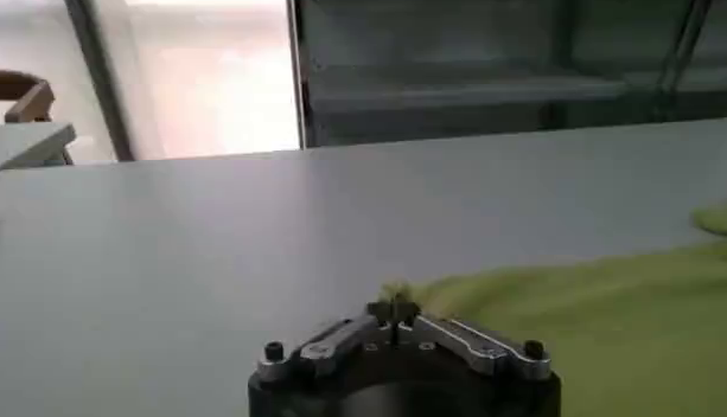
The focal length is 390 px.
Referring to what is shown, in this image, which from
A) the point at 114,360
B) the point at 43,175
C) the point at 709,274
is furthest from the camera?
the point at 43,175

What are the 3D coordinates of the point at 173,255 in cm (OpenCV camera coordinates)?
(-13.5, 3.3, 27.8)

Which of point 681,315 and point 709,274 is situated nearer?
point 681,315

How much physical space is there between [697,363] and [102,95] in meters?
1.714

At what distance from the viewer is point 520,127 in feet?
4.884

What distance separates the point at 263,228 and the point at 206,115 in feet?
4.449

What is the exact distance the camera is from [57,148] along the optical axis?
53.5cm

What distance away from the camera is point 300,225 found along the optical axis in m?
0.312

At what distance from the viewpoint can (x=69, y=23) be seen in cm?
132.4

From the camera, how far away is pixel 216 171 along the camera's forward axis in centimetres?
41.1

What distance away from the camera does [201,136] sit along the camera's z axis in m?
1.541

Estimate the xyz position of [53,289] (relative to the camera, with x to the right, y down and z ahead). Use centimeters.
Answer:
(-19.5, 5.1, 24.6)

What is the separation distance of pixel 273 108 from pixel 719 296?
1.477 metres

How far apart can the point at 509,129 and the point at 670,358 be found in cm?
141.0

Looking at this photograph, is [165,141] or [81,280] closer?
[81,280]

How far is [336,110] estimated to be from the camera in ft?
3.235

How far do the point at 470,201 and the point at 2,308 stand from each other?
1.092ft

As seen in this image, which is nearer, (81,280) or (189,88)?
(81,280)

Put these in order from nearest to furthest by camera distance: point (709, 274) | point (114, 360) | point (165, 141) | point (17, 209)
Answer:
point (114, 360) → point (709, 274) → point (17, 209) → point (165, 141)

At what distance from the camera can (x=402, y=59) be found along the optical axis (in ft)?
4.340

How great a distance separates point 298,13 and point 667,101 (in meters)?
1.070

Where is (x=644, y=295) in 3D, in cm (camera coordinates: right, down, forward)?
(16.9, 5.2, 23.0)

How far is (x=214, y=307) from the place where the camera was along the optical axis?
0.230 meters
